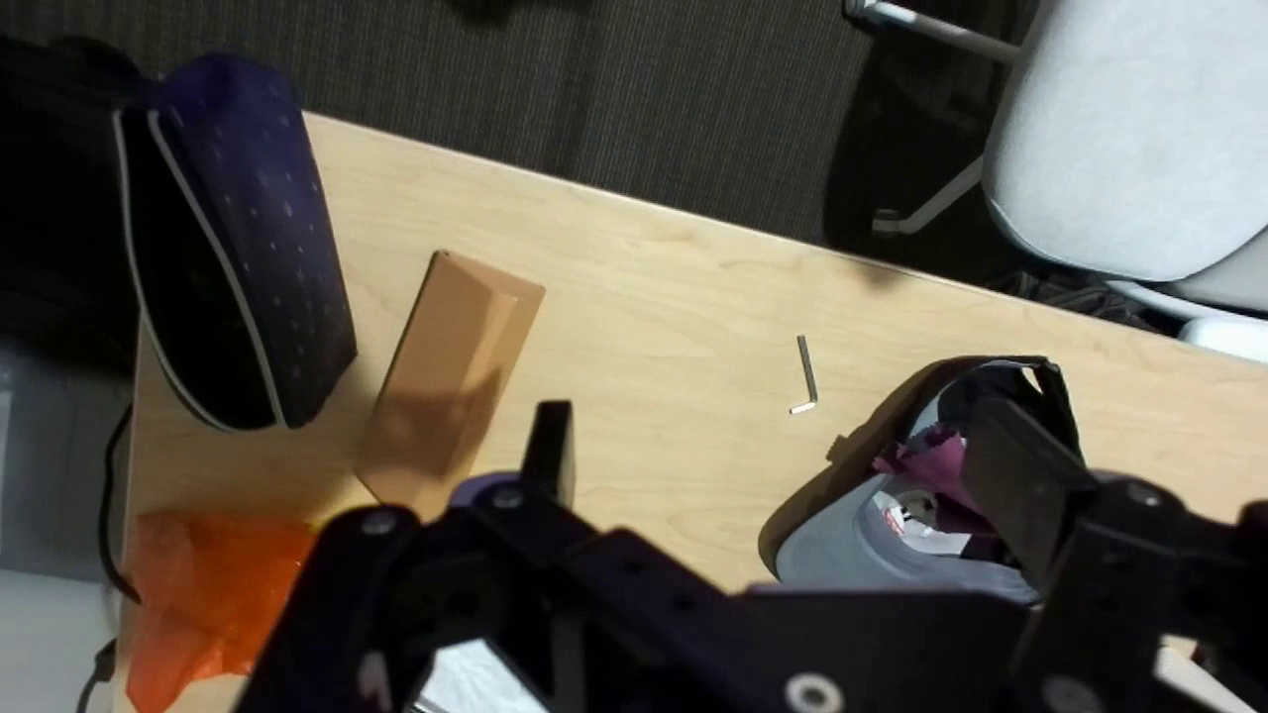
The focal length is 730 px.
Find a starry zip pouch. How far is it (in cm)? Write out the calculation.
Pixel: (226, 219)
Edge pixels: (188, 63), (271, 424)
Size in the image = sqrt((271 - 188)^2 + (424 - 63)^2) = 370 px
Real size: about 17.9 cm
Depth = focal length * real size / size in the image = 730 * 17.9 / 370 = 35.3 cm
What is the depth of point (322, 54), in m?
1.075
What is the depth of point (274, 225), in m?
0.364
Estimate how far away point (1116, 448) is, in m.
0.618
